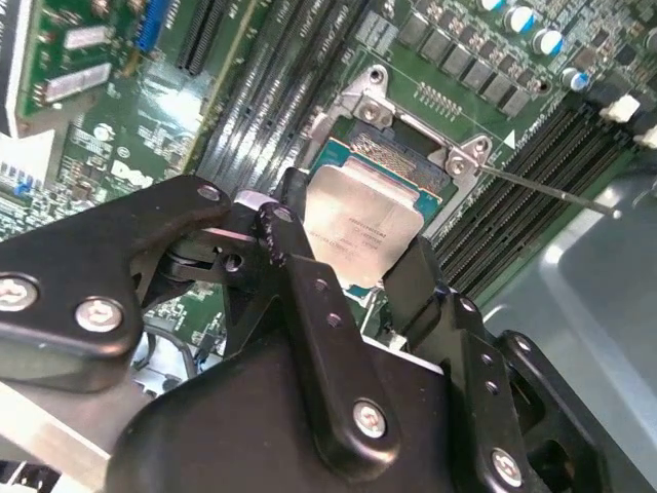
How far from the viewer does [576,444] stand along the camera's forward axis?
0.290ft

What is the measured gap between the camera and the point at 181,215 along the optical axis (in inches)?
3.58

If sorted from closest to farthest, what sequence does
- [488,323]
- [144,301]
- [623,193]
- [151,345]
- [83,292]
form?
[83,292] → [144,301] → [623,193] → [488,323] → [151,345]

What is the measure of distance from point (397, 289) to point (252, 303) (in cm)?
6.3

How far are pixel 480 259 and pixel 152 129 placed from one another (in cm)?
17.3

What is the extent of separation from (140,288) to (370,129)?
12.3 centimetres

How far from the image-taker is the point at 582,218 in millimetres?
197

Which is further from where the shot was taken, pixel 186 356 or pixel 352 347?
pixel 186 356

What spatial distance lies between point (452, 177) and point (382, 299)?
80 millimetres

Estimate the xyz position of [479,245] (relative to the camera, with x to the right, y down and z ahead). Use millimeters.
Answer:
(78, 1, 207)

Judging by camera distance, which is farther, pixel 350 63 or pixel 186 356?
pixel 186 356

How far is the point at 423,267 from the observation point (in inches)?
5.36

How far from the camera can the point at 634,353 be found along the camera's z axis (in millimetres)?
146

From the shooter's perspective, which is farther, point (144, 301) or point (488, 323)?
point (488, 323)

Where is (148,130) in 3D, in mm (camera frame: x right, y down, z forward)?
(-81, -52, 184)

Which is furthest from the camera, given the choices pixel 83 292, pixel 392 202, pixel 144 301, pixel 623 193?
pixel 623 193

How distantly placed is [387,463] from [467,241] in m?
0.165

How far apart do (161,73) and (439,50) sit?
115 mm

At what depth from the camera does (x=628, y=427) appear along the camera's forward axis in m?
0.136

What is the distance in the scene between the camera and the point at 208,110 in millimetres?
178

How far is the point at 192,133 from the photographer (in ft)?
0.603

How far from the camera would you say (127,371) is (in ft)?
0.205

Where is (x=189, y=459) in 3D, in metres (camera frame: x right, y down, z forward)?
(-0.017, 0.027, 0.051)
